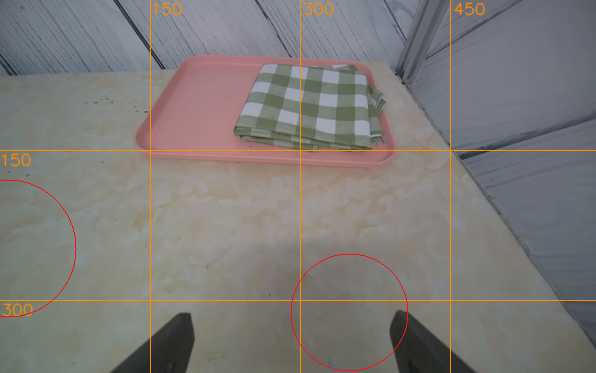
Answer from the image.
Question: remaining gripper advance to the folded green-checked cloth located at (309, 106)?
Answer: 21.8 cm.

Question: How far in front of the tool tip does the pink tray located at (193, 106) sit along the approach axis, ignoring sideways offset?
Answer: 23.2 cm.

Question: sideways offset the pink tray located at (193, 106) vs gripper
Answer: 13.5 cm left.

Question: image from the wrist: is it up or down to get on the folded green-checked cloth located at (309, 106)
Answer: Up.

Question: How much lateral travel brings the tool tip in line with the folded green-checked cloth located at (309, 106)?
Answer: 1.8 cm right.

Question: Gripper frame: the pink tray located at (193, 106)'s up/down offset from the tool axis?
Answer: 6.2 cm up.

